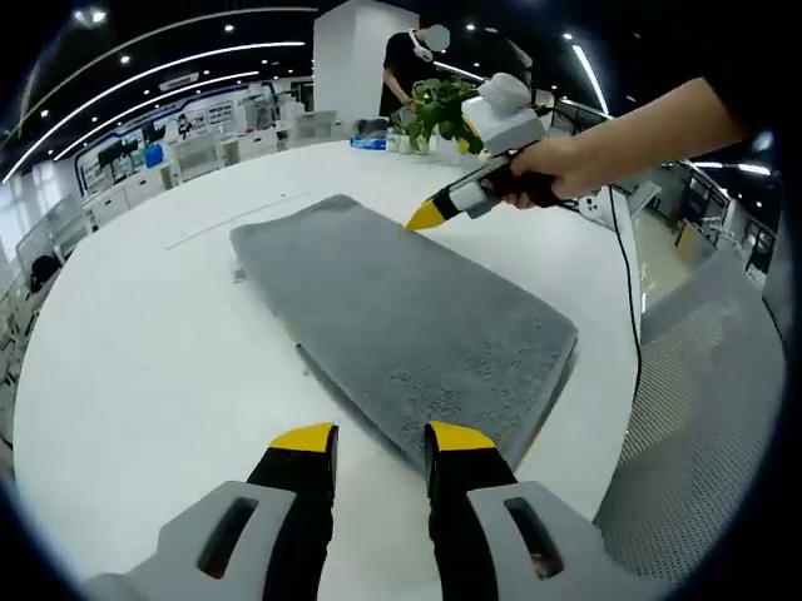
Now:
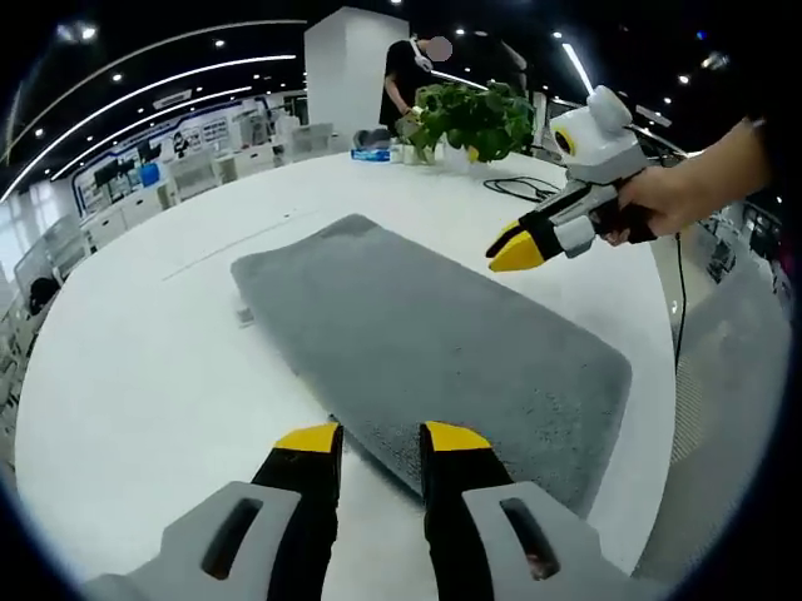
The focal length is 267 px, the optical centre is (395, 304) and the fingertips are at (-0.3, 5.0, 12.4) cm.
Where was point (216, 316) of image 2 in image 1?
[214, 277]
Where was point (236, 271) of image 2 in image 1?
[234, 238]
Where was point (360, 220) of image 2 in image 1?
[344, 199]
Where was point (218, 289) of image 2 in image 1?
[217, 257]
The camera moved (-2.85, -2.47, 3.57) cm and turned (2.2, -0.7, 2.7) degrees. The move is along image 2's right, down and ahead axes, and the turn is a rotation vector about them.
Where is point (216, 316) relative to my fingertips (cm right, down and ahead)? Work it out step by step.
Same point in image 1: (214, 277)
Lens distortion: too large to triangulate
Estimated depth: about 22.5 cm
Right of the camera: about -18.1 cm
Down from the camera: about 1.2 cm
Offset = (right, down, depth) - fingertips = (-18.1, 1.2, 22.5) - (-0.3, 5.0, 12.4) = (-17.8, -3.8, 10.1) cm
Is that point where the fingertips would close? no
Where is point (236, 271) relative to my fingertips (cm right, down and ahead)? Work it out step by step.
Same point in image 1: (234, 238)
Lens distortion: too large to triangulate
Estimated depth: about 24.1 cm
Right of the camera: about -16.6 cm
Down from the camera: about -3.5 cm
Offset = (right, down, depth) - fingertips = (-16.6, -3.5, 24.1) - (-0.3, 5.0, 12.4) = (-16.3, -8.5, 11.7) cm
Is that point where the fingertips would close? no
